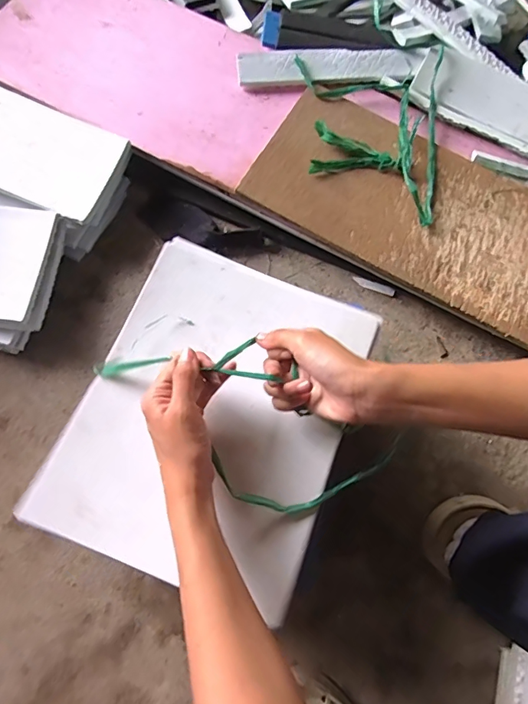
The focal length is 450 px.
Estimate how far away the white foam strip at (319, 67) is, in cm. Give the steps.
Endpoints: (236, 71), (421, 61)
Actual span ≈ 27.3 cm
Apparent span = √((421 − 236)² + (71 − 61)²) = 185 px
Distance from the camera = focal length × actual span ÷ apparent span = 450 × 27.3 ÷ 185 = 66.4 cm
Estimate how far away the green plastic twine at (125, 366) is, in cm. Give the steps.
Endpoints: (111, 360), (321, 504)
Actual span ≈ 21.6 cm
Apparent span = √((321 − 111)² + (504 − 360)²) = 255 px
Distance from the camera = focal length × actual span ÷ apparent span = 450 × 21.6 ÷ 255 = 38.1 cm
